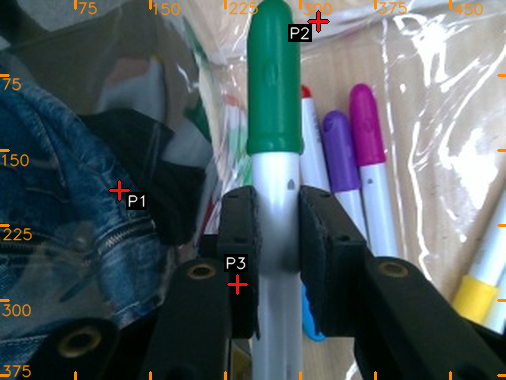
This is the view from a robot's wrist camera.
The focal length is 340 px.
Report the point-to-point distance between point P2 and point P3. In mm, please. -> 183
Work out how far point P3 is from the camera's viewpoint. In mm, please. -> 75
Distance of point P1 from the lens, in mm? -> 262
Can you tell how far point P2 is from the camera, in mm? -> 206
